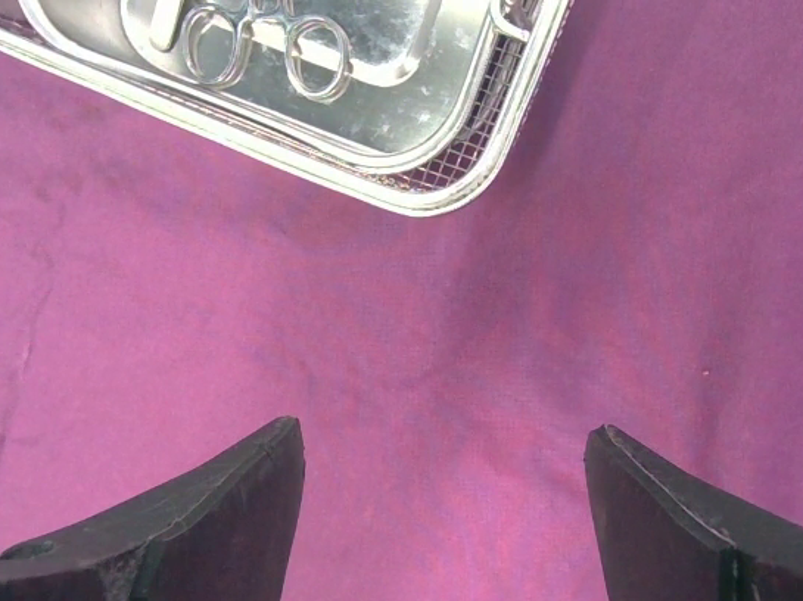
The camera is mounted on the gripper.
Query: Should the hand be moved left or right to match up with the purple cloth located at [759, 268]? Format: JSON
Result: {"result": "right"}
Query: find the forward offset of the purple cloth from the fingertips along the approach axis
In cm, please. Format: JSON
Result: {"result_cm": 9.5}
